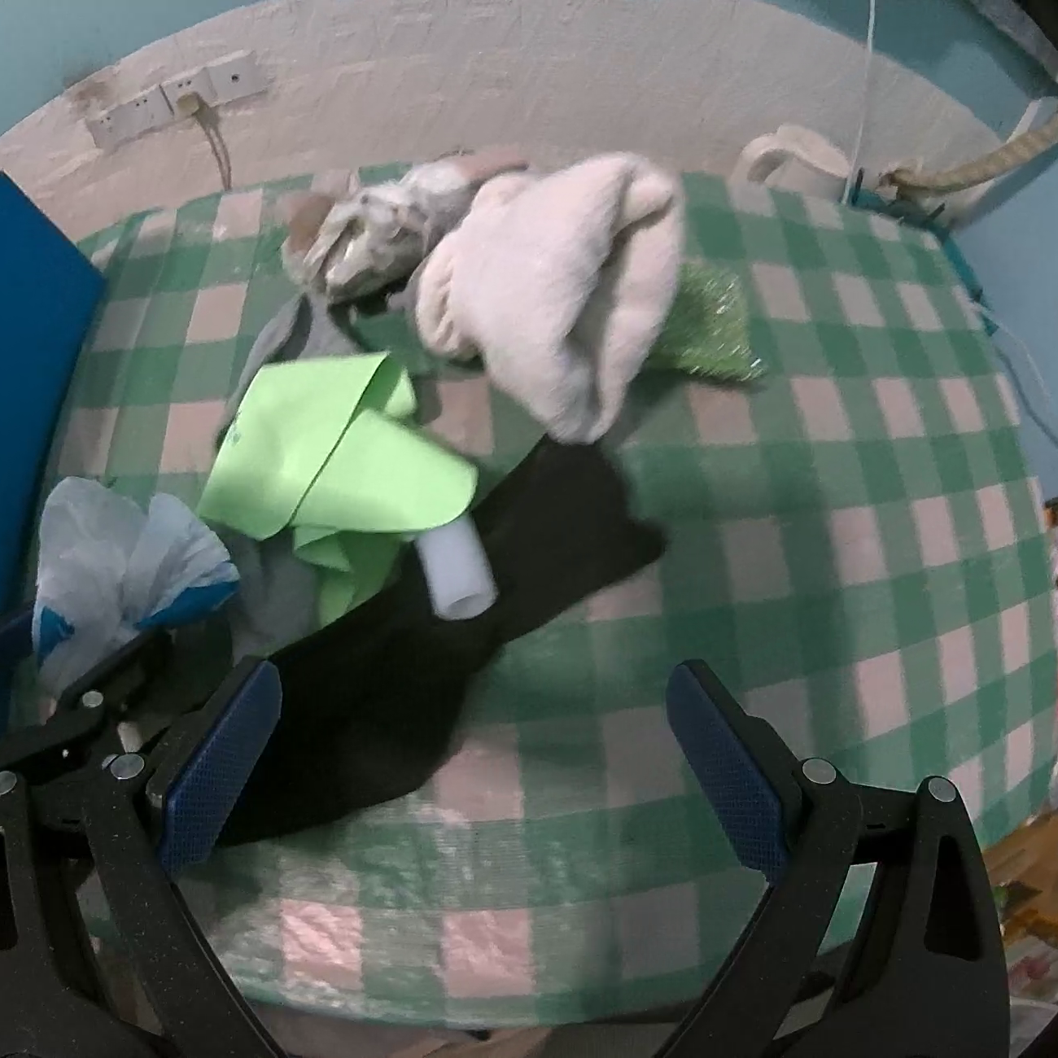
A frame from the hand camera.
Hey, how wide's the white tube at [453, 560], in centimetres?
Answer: 2.0 cm
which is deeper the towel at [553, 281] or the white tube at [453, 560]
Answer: The white tube
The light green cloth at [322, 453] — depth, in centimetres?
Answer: 17.0 cm
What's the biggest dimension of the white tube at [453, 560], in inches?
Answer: 1.3 in
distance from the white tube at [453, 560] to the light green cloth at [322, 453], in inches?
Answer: 2.4 in
